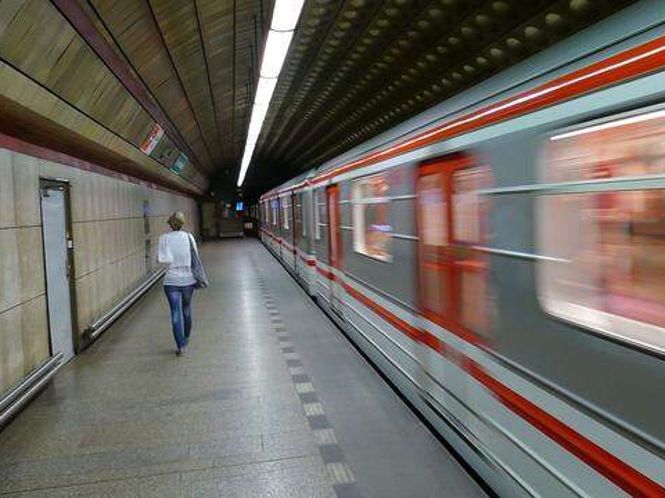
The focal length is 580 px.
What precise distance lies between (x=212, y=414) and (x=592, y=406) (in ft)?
10.9

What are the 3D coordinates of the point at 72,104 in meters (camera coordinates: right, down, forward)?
(-2.57, -1.43, 5.84)

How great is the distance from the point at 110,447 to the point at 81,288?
3644mm

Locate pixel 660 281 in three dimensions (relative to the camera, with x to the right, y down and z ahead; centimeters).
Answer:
(101, 10, 175)

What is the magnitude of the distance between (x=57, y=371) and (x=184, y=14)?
408 cm

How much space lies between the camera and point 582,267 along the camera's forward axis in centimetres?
212

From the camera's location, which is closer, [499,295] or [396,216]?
[499,295]

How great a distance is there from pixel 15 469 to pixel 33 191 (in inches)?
116

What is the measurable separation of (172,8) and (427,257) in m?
4.10

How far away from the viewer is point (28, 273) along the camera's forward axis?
18.1ft

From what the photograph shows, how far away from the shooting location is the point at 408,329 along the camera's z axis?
14.4ft

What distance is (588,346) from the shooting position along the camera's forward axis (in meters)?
2.05

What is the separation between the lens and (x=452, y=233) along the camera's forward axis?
11.2ft

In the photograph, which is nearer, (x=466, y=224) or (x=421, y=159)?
(x=466, y=224)

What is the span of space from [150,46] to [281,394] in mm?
4542

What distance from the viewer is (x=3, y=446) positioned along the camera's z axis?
4.25 meters

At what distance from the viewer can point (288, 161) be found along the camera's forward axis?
32350mm

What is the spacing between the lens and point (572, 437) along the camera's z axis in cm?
218

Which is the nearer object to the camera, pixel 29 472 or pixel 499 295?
pixel 499 295

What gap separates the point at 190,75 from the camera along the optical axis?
9.27 meters

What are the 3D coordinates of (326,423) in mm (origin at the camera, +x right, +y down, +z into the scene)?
(-45, 1298, 4297)

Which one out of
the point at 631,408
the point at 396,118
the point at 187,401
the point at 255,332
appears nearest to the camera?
the point at 631,408

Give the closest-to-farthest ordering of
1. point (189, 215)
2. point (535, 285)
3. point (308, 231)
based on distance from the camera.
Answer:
point (535, 285) → point (308, 231) → point (189, 215)
